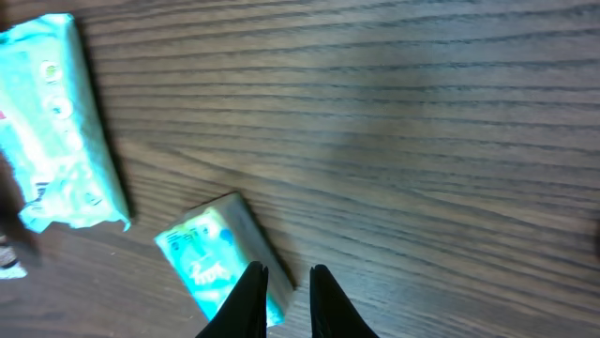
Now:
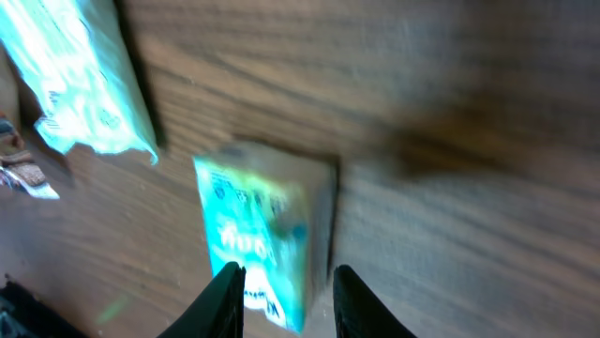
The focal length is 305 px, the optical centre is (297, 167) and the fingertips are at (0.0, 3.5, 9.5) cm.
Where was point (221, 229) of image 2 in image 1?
[191, 272]
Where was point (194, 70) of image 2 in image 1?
[159, 160]
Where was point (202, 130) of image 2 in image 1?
[165, 201]
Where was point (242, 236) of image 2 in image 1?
[205, 268]
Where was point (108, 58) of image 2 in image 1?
[95, 157]
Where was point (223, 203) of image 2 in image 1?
[180, 251]
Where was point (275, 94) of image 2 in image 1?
[217, 171]
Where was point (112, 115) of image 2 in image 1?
[94, 196]
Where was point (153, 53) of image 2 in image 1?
[128, 150]
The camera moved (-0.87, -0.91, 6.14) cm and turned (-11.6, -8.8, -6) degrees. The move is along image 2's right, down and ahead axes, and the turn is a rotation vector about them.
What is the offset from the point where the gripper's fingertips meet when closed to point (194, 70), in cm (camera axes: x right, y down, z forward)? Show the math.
In image 1: (159, 160)
Lens distortion: small
With the camera's turn undone = (159, 160) rotated by (11.6, 8.8, 6) degrees = (214, 87)
Disparity in x = 214 - 194 = 20 px
Pixels from centre = 214 - 297 = -83 px
Depth = (focal length · move right - pixels from centre · move ahead) / disparity = (305 · (-0.87) - (-83) · 6.14) / 20 = (-265.35 - (-509.62)) / 20 = 244.27 / 20 = 12.2 cm
Right of the camera = (x - centre x) · depth / focal length = (194 - 297) · 12.2 / 305 = -4.1 cm
Down from the camera = (y - centre y) · depth / focal length = (70 - 167) · 12.2 / 305 = -3.9 cm
From the fingertips = (right, down, depth) - fingertips = (-4.1, -3.9, 12.2) - (0.0, 3.5, 9.5) = (-4.1, -7.4, 2.7) cm
Is that point where the fingertips would close? no
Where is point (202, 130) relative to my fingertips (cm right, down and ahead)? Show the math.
In image 1: (165, 201)
Lens distortion: small
With the camera's turn undone = (165, 201) rotated by (11.6, 8.8, 6) degrees = (218, 128)
Disparity in x = 218 - 202 = 16 px
Pixels from centre = 218 - 297 = -79 px
Depth = (focal length · move right - pixels from centre · move ahead) / disparity = (305 · (-0.87) - (-79) · 6.14) / 16 = (-265.35 - (-485.06)) / 16 = 219.71 / 16 = 13.7 cm
Right of the camera = (x - centre x) · depth / focal length = (202 - 297) · 13.7 / 305 = -4.3 cm
Down from the camera = (y - centre y) · depth / focal length = (130 - 167) · 13.7 / 305 = -1.7 cm
From the fingertips = (right, down, depth) - fingertips = (-4.3, -1.7, 13.7) - (0.0, 3.5, 9.5) = (-4.3, -5.2, 4.2) cm
Is that point where the fingertips would close? no
